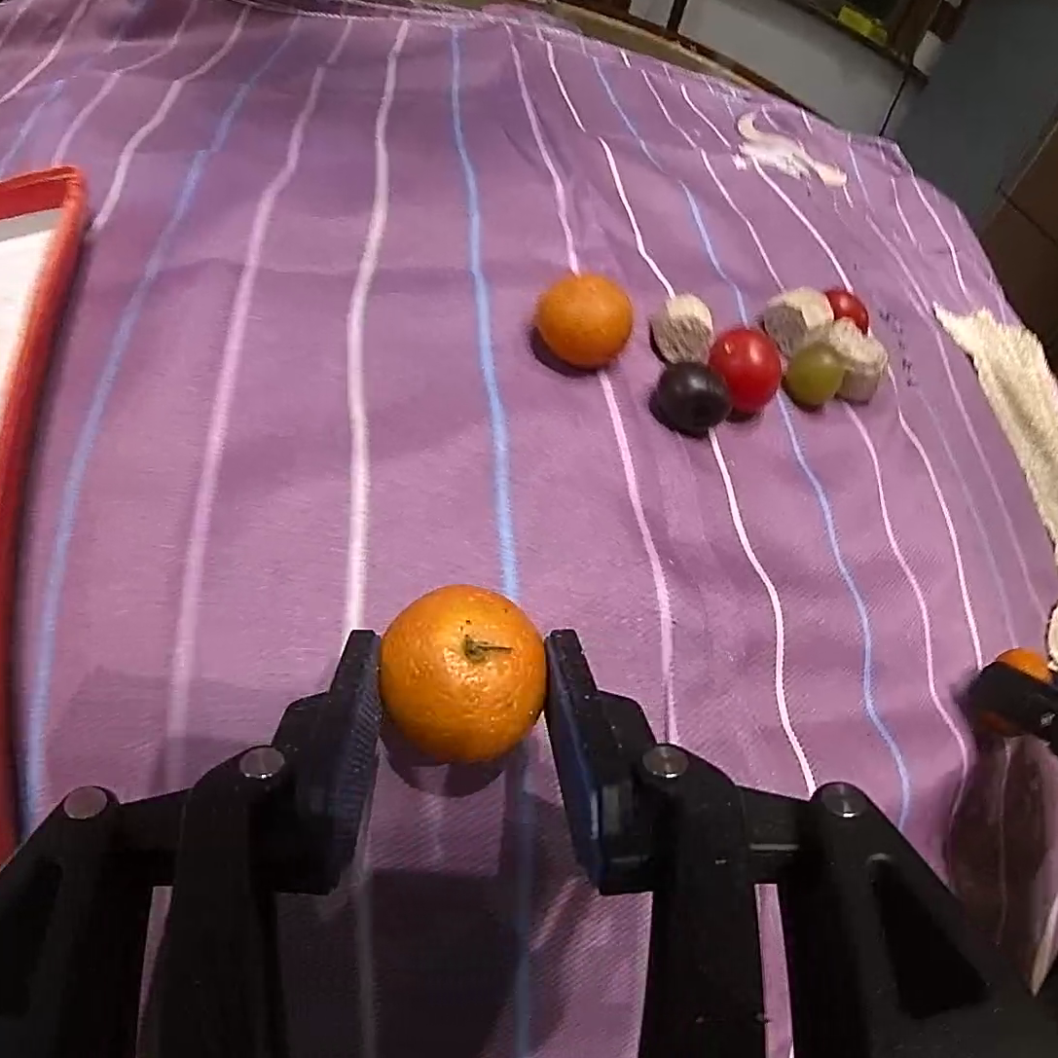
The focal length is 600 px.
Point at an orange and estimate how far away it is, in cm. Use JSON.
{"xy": [463, 669], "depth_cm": 10.3}
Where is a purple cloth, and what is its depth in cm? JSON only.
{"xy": [307, 419], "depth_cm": 17.9}
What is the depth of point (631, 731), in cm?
8.6
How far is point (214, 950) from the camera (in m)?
0.04
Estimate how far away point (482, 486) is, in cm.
17.7
